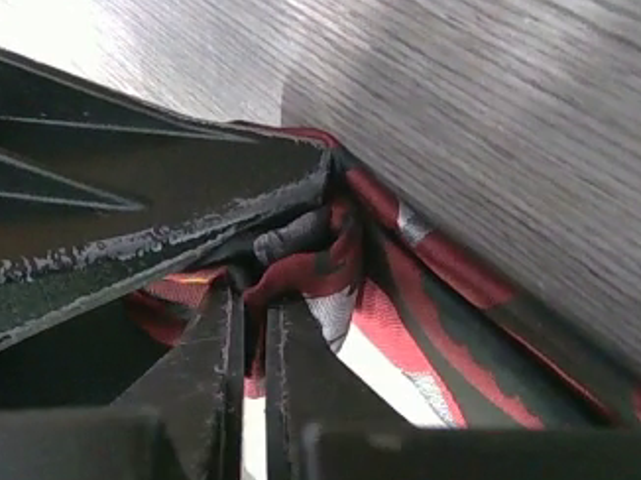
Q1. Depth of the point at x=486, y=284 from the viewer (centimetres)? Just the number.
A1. 13.1

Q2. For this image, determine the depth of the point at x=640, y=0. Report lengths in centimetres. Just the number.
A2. 8.8

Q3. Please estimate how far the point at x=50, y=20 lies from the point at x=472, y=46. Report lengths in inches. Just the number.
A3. 6.7

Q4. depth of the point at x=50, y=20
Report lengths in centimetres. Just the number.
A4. 23.6

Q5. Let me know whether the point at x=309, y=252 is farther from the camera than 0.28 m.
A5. No.

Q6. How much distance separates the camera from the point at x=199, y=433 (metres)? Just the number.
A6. 0.077

